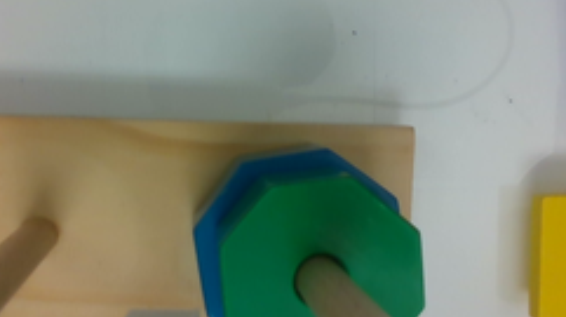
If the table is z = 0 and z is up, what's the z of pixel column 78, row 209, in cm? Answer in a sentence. Its height is 1.8 cm.
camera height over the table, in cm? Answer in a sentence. The camera is at 28.5 cm.
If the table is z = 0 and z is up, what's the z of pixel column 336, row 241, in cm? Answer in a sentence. Its height is 7.8 cm.
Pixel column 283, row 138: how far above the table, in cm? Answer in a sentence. It's 1.8 cm up.
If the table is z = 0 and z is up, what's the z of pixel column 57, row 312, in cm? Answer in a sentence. Its height is 1.7 cm.
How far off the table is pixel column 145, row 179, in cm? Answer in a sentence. Its height is 1.8 cm.
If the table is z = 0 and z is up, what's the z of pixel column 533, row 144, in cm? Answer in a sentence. It's 0.0 cm up.
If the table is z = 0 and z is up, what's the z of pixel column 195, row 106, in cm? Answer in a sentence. It's 0.0 cm up.
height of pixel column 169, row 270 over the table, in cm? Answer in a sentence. Its height is 1.8 cm.
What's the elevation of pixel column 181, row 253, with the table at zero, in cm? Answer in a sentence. Its height is 1.8 cm.
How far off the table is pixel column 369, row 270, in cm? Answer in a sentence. Its height is 7.8 cm.
